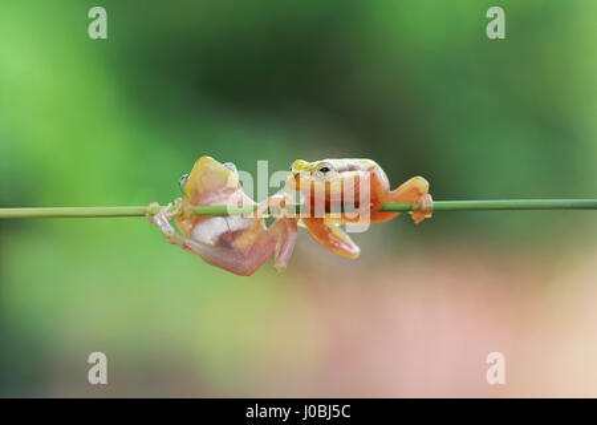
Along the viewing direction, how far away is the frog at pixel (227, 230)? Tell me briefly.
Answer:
24.1 cm or so.
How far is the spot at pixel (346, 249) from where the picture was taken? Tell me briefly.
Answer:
Maybe 24.4 cm.
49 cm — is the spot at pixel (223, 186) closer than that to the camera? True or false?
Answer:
true
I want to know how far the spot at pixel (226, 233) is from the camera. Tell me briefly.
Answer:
Looks like 24.0 cm.
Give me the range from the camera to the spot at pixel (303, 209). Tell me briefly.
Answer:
It's roughly 23.6 cm from the lens.
